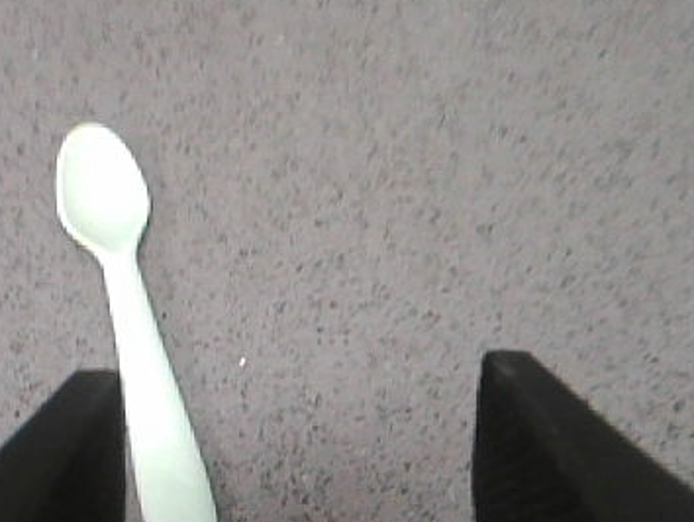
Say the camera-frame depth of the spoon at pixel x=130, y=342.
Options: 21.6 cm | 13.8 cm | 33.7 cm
33.7 cm
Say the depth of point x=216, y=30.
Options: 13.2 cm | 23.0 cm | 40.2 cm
40.2 cm
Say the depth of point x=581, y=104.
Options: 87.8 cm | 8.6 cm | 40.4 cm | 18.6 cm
40.4 cm
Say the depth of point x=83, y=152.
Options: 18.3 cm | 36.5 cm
36.5 cm
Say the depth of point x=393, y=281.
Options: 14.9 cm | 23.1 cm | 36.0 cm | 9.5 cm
36.0 cm
